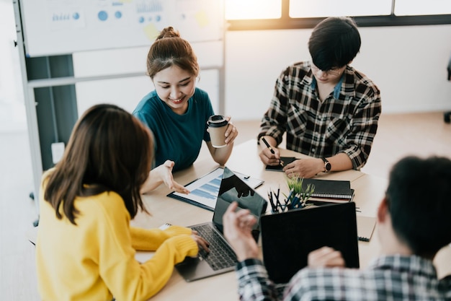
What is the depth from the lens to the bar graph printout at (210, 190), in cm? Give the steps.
Opposite edges: (167, 195), (263, 181)
True span parallel to the image plane ≈ 36.6 cm
Span in pixels = √((263 − 167)² + (195 − 181)²) = 97 px
Focal length ≈ 490 px
Depth = focal length × true span / span in pixels = 490 × 36.6 / 97 = 184.9 cm
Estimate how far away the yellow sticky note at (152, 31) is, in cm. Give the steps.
Opposite edges: (144, 26), (155, 38)
True span parallel to the image plane ≈ 10.7 cm
Span in pixels = √((155 − 144)² + (38 − 26)²) = 16 px
Depth = focal length × true span / span in pixels = 490 × 10.7 / 16 = 327.7 cm
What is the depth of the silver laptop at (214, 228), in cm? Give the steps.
Opposite edges: (245, 182), (187, 282)
True span parallel to the image plane ≈ 34.0 cm
Span in pixels = √((245 − 187)² + (282 − 182)²) = 116 px
Depth = focal length × true span / span in pixels = 490 × 34.0 / 116 = 143.6 cm
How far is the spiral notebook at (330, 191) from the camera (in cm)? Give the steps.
Opposite edges: (302, 188), (353, 190)
True span parallel to the image plane ≈ 18.8 cm
Span in pixels = √((353 − 302)² + (190 − 188)²) = 51 px
Depth = focal length × true span / span in pixels = 490 × 18.8 / 51 = 180.6 cm
